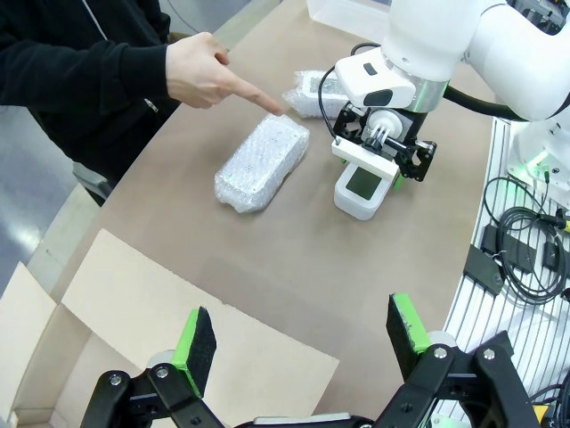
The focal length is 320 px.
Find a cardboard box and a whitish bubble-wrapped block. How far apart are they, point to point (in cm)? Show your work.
Cardboard box: pixel (123, 311), depth ≈ 34.3 cm
Whitish bubble-wrapped block: pixel (250, 178), depth ≈ 47.2 cm
Offset in the image plane ≈ 22.3 cm
Depth offset = 47.2 − 34.3 = 12.9 cm
Straight-line distance = √(offset in the image plane² + depth offset²) = √(22.3² + 12.9²) = 25.8 cm
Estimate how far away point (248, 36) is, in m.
0.687
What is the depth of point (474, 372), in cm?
8.6
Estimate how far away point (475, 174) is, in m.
0.516
